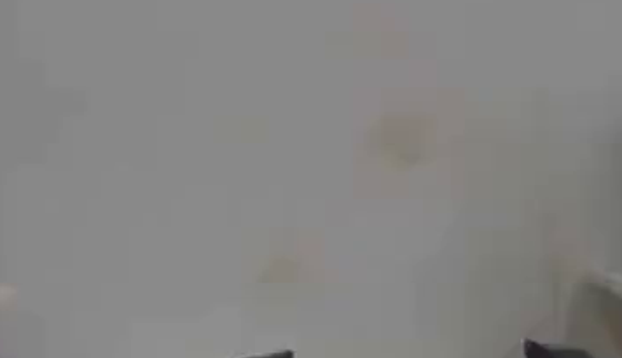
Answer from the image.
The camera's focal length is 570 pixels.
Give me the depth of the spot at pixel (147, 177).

0.739 m.

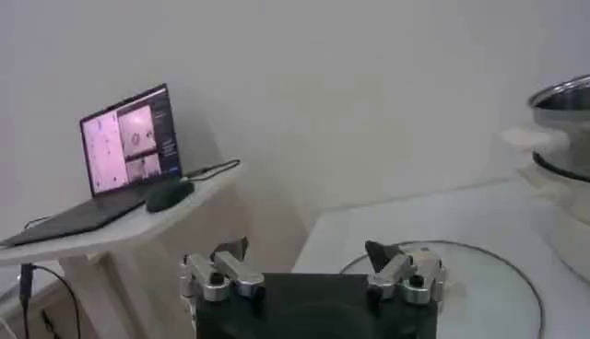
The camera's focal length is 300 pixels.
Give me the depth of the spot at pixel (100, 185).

0.892 m.

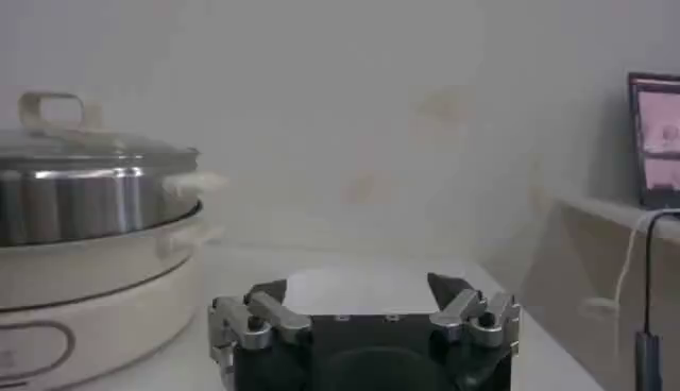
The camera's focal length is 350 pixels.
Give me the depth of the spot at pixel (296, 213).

0.734 m.

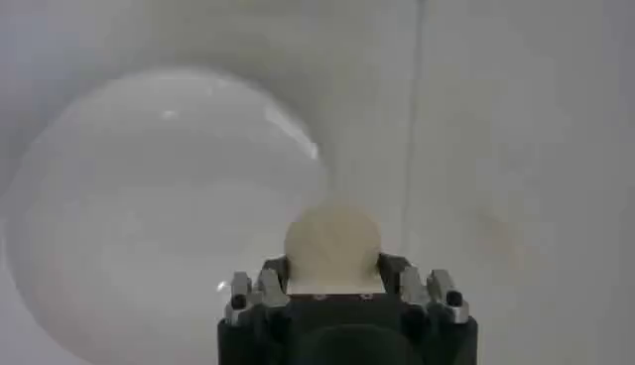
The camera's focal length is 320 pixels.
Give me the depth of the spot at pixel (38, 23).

0.284 m.

